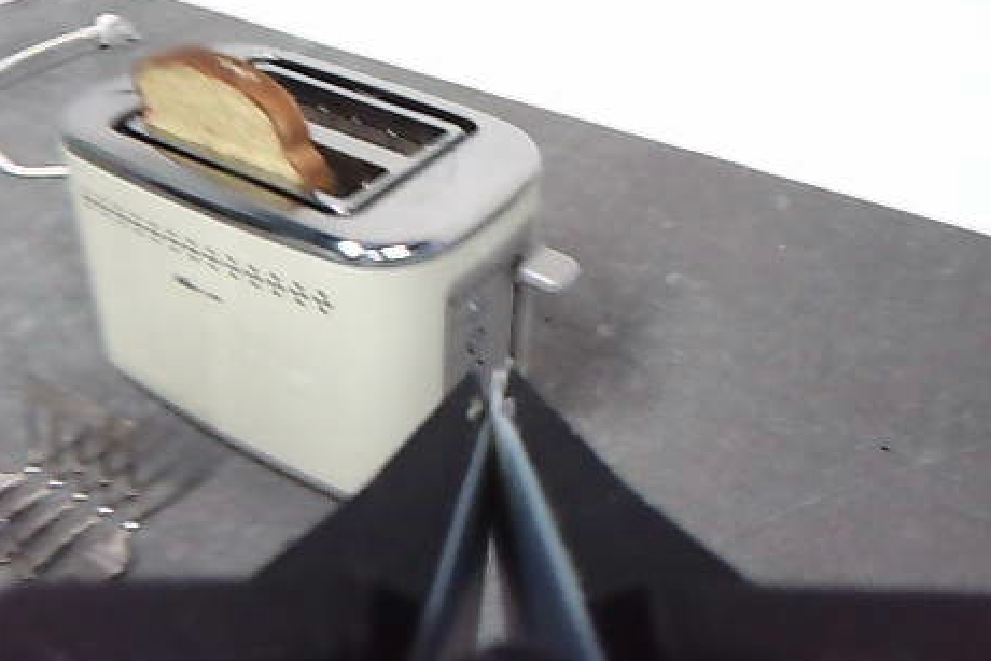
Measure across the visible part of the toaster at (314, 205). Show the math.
Actual size: about 21.5 cm
Edges: (198, 419), (383, 81)
Apparent size = sqrt((383 - 198)^2 + (419 - 81)^2) = 385 px
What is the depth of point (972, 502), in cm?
54.6
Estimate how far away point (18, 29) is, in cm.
105.0
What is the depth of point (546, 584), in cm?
9.0
